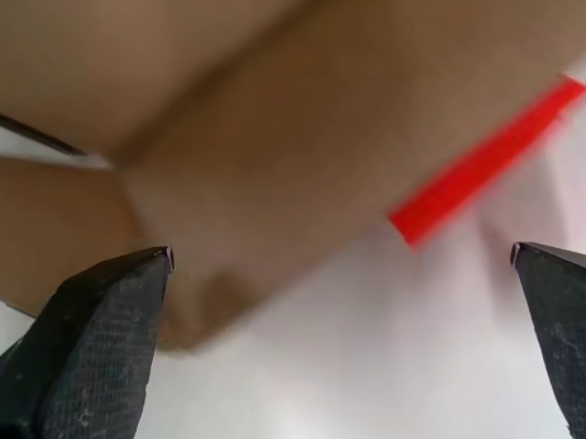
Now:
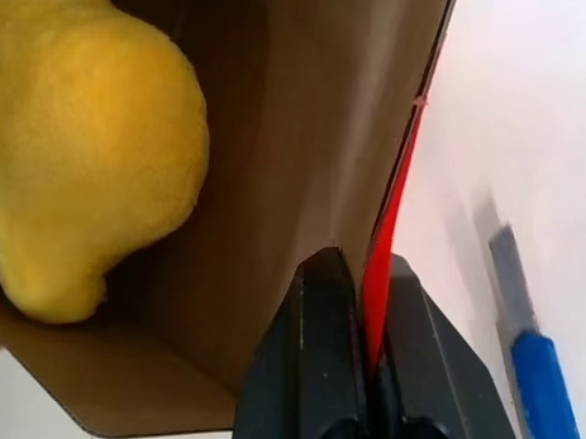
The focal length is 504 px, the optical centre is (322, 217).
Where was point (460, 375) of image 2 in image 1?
on the gripper
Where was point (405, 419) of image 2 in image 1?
on the gripper
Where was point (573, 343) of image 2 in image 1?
out of view
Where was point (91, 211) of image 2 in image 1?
out of view
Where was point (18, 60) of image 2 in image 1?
out of view
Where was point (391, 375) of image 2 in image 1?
on the gripper
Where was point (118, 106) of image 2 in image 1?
out of view
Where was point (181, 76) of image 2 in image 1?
out of view
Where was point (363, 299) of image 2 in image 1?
on the gripper
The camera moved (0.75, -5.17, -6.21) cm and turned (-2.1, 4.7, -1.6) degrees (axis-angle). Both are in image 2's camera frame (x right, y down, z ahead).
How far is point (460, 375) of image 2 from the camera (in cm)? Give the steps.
Match in image 1: it moves with the camera, so can't triangulate
Depth by eye ~ 6.3 cm
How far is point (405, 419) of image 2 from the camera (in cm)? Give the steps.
Match in image 1: it moves with the camera, so can't triangulate
Depth by eye ~ 5.7 cm
